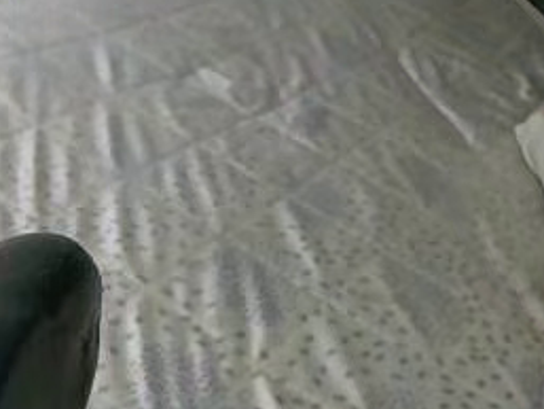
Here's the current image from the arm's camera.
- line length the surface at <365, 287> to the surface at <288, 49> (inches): 15
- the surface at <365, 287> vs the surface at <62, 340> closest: surface at <62, 340>
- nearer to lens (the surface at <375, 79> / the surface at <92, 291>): surface at <92, 291>
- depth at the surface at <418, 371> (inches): 24
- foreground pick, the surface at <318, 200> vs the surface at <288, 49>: surface at <318, 200>
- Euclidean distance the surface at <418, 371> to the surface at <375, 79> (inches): 18
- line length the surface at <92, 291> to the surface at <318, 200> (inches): 26
